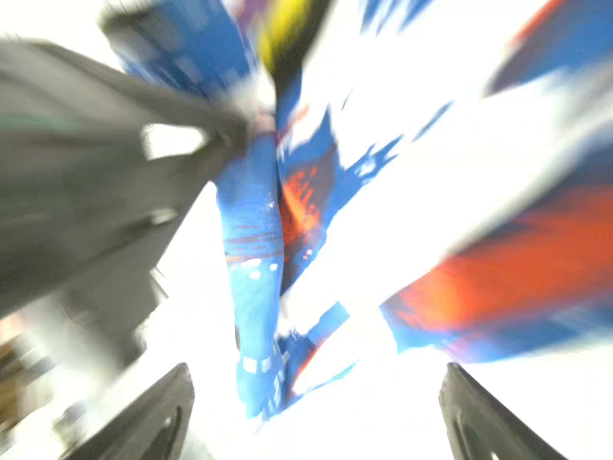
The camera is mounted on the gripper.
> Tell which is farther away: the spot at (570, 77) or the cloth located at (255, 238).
the cloth located at (255, 238)
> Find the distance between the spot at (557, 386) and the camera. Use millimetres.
around 118 millimetres
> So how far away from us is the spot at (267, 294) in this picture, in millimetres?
around 149 millimetres
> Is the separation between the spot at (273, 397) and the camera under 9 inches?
yes
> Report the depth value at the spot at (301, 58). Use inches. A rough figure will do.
around 5 inches
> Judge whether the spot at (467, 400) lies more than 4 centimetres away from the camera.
yes
